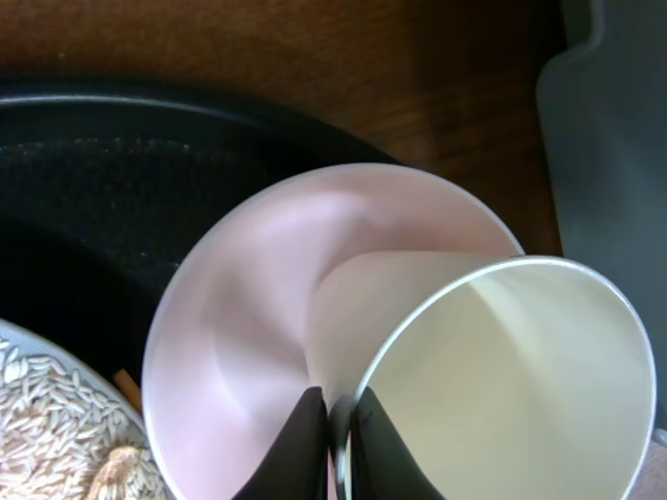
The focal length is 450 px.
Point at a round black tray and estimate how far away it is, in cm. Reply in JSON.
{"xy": [71, 178], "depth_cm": 14.6}
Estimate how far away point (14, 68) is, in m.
0.142
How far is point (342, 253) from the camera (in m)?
0.157
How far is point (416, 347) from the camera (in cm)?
15.5
